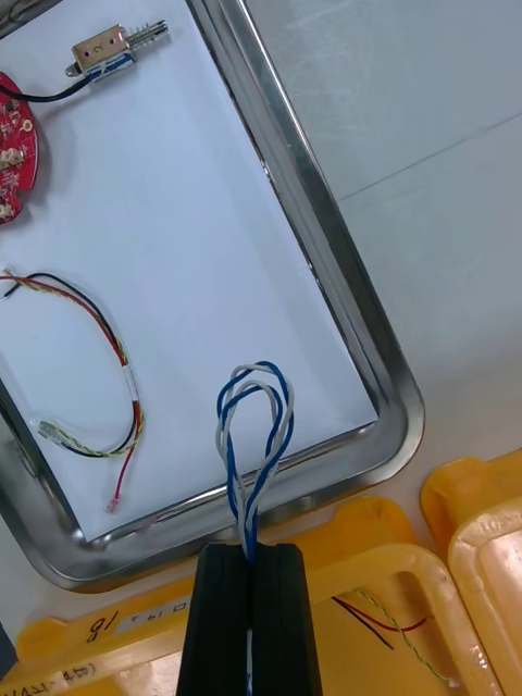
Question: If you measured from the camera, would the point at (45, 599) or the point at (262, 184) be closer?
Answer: The point at (262, 184)

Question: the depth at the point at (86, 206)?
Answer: 0.256 meters

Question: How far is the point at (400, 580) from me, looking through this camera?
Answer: 0.280 meters

